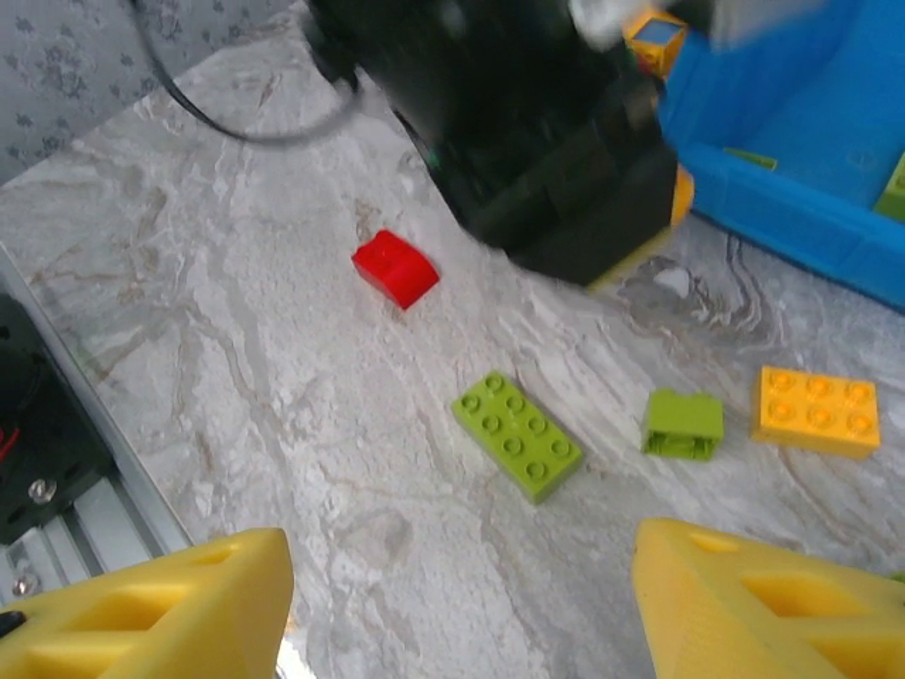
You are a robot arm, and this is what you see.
To slide the small green brick near (519, 437) horizontally in the image until it touches the yellow brick near (822, 413), which way does the small green brick near (519, 437) move, right or left?
Right
Would at least one of these be false in the camera view: 'the yellow brick near (822, 413) is right of the gripper', 'the gripper is left of the yellow brick near (822, 413)'?
No
Suppose you tipped the photo onto its side so its top edge faced right. Which of the small red square plastic brick near (388, 262) or the small green brick near (519, 437) would sit nearer the left edge?
The small green brick
